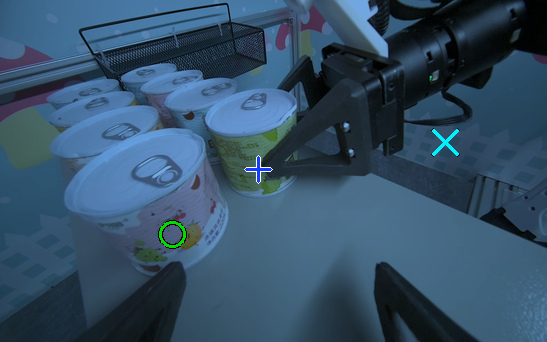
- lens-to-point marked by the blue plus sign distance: 15.0 centimetres.
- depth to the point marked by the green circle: 10.9 centimetres.
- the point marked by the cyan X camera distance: 62.6 centimetres.
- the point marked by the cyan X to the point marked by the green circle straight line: 80.8 centimetres.
